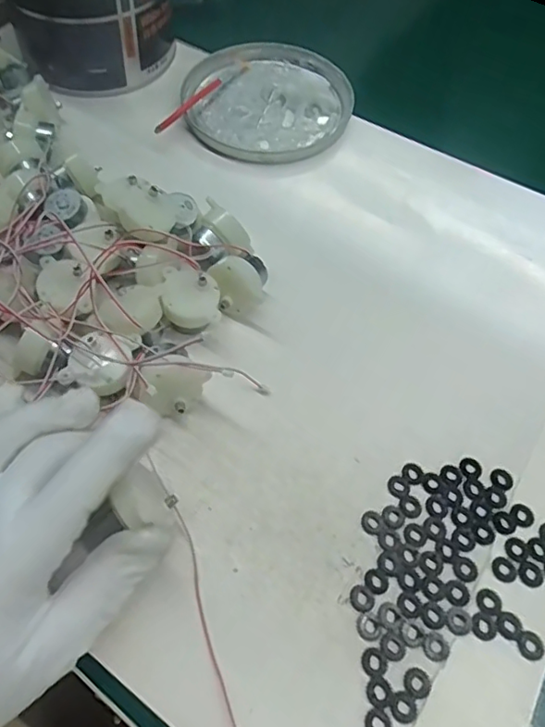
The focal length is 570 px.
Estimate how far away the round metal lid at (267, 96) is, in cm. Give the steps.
Edge pixels: (180, 100), (355, 102)
Actual span ≈ 13.7 cm
Apparent span = sqrt((355 - 180)^2 + (102 - 100)^2) = 175 px
Depth = focal length * actual span / apparent span = 570 * 13.7 / 175 = 44.6 cm
